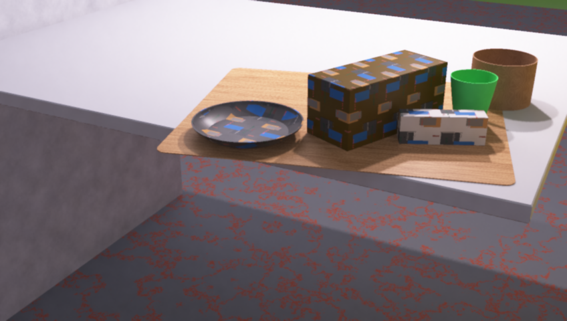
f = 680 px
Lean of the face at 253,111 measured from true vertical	54°
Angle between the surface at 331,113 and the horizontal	90°
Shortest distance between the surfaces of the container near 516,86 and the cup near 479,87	4 cm
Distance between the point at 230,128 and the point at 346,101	21 cm
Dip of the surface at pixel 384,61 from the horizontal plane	0°
